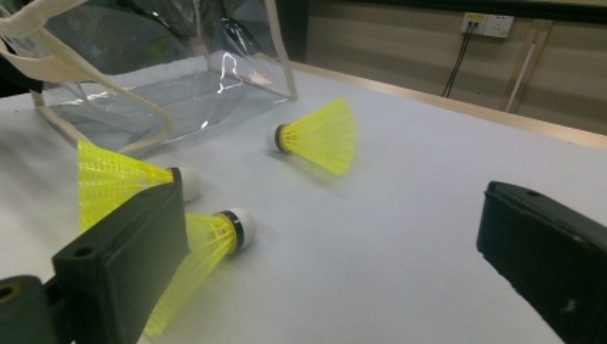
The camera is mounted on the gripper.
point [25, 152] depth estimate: 299 mm
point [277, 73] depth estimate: 391 mm
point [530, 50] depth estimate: 1183 mm
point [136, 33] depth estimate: 246 mm
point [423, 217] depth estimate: 230 mm
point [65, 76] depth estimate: 216 mm
